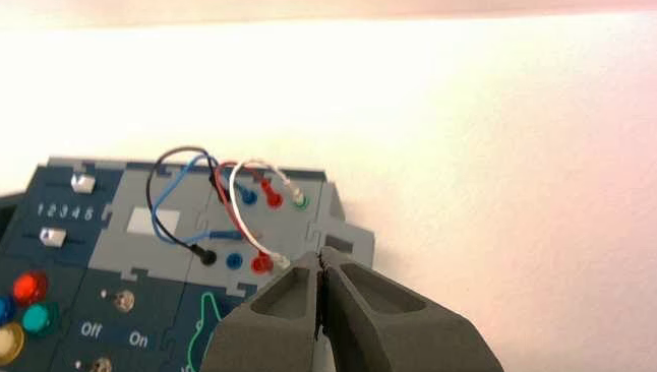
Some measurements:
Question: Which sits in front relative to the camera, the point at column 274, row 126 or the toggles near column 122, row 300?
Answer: the toggles near column 122, row 300

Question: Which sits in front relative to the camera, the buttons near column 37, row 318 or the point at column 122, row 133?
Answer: the buttons near column 37, row 318

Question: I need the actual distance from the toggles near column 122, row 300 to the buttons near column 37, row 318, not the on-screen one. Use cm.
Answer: 7.8 cm

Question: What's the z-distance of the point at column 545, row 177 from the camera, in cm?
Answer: 43.7 cm

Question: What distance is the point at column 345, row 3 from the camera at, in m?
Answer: 0.554 m

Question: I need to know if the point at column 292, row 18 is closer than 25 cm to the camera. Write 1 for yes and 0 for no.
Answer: 0

